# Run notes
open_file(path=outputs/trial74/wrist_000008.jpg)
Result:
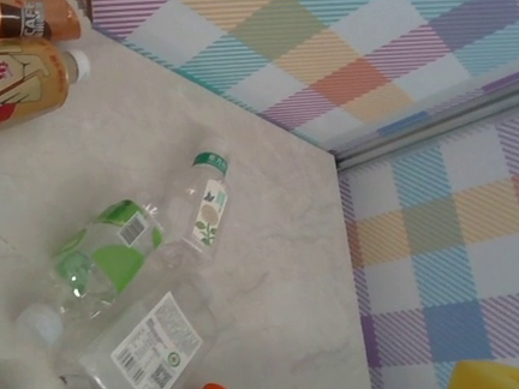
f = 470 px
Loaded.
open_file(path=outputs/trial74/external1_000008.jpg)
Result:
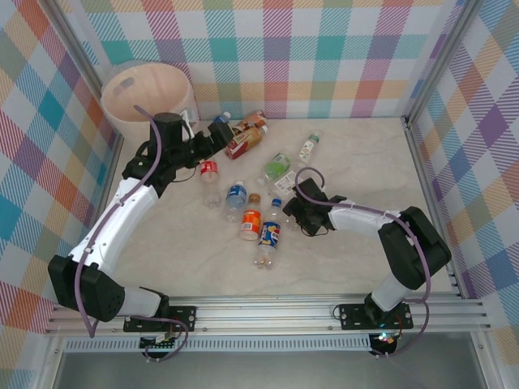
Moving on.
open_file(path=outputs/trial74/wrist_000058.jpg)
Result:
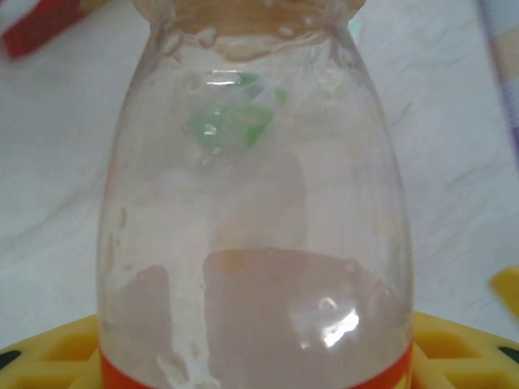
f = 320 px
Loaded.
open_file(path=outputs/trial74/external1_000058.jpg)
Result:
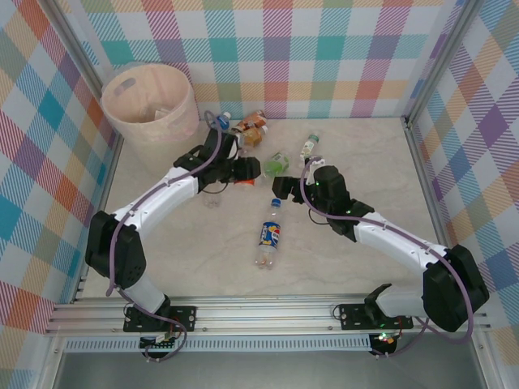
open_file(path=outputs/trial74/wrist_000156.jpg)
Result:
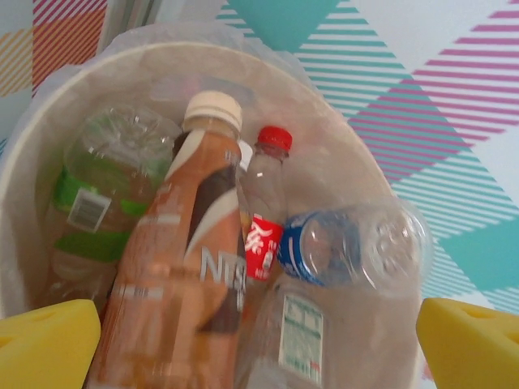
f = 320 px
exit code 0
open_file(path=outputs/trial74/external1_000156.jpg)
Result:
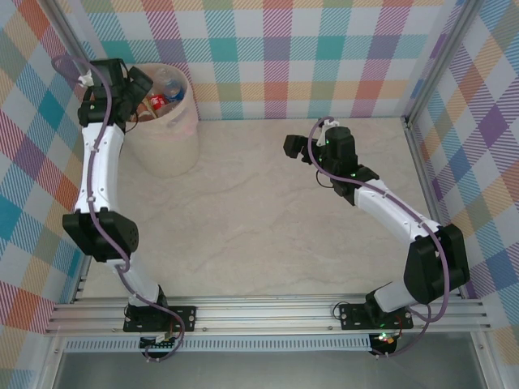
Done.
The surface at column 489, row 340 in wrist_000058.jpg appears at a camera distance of 6.5 cm.
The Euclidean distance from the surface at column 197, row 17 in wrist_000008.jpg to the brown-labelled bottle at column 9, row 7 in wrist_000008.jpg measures 22.3 cm.
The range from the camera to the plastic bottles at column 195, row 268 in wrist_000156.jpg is 12.7 cm.
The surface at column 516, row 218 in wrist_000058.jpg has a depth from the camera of 49.9 cm.
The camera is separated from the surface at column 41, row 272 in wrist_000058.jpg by 21.7 cm.
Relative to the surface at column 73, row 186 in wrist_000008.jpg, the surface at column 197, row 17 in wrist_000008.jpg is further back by 11.6 cm.
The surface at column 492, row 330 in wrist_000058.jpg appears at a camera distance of 42.7 cm.
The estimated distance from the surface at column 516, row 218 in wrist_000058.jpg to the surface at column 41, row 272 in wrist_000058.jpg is 62.9 cm.
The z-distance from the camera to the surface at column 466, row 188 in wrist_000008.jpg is 80.9 cm.
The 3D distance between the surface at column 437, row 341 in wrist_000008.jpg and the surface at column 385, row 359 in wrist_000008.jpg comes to 9.3 cm.
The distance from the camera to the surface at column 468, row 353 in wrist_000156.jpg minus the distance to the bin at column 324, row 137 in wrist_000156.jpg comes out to -19.8 cm.
